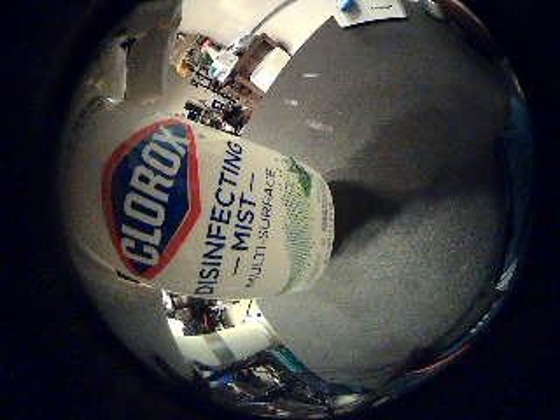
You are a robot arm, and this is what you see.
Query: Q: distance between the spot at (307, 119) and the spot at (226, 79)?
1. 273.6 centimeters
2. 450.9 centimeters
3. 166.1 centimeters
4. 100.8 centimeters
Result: 4
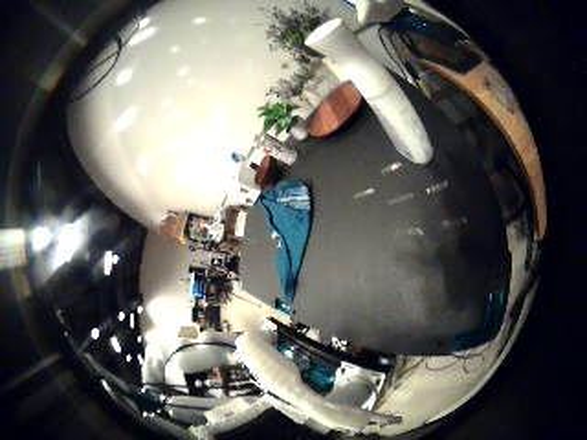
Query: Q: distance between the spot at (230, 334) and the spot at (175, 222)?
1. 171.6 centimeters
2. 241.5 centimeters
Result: 2
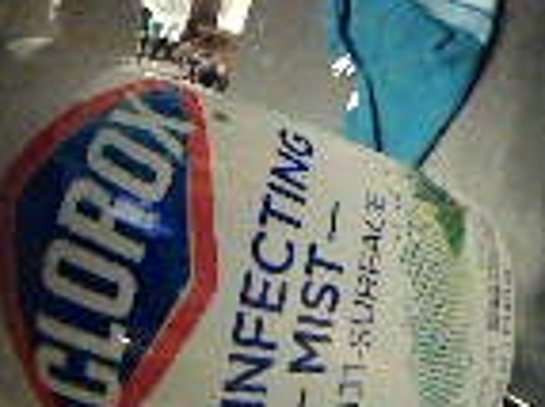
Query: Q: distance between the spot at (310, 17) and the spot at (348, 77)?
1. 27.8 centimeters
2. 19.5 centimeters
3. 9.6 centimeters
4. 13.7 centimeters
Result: 2
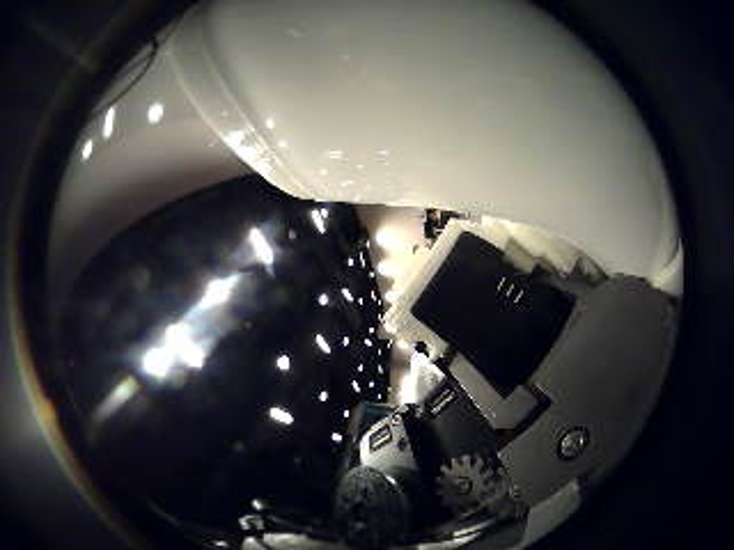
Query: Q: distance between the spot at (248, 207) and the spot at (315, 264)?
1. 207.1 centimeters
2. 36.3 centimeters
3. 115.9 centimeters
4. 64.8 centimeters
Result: 1
